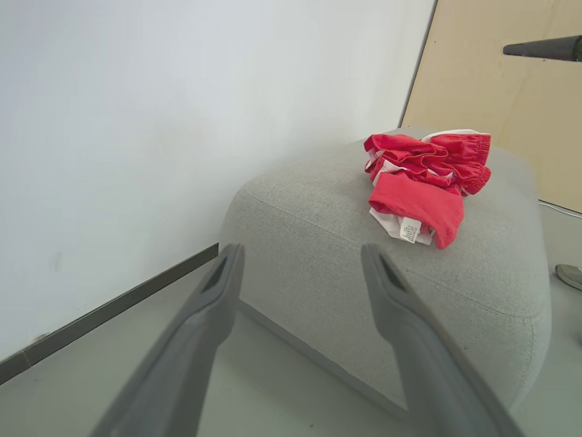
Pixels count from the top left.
The image puts the surface at 94,172 at a depth of 50.6 cm.
The camera sees the surface at 465,223 at a depth of 43.6 cm.
The 3D distance between the surface at 277,395 and the surface at 94,172 comes to 49.8 cm.
The camera's distance to the surface at 485,38 comes out to 133.8 cm.
Between the surface at 505,107 and the surface at 462,215, the nearer to the camera turns out to be the surface at 462,215.
The actual distance between the surface at 465,223 and the surface at 336,309 is close to 23.4 cm.
